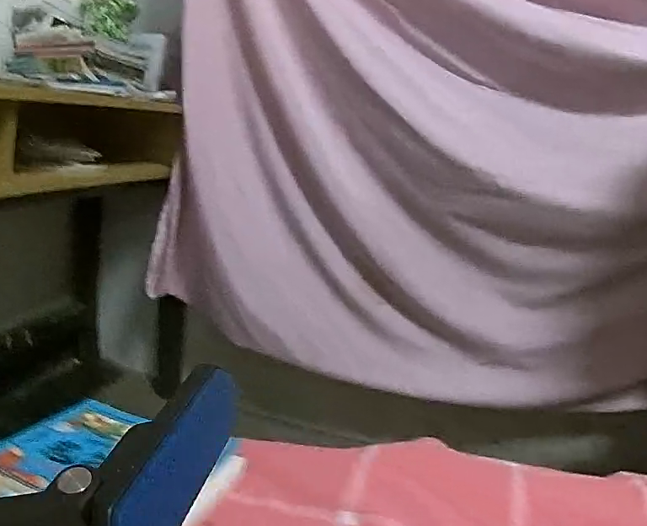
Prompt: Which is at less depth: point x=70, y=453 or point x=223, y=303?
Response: Point x=70, y=453 is closer to the camera.

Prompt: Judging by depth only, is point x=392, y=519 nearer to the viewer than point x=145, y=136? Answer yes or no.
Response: Yes

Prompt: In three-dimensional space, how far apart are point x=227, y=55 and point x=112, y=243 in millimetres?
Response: About 575 mm.

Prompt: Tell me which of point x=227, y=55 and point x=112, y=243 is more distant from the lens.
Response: Point x=112, y=243, by depth.

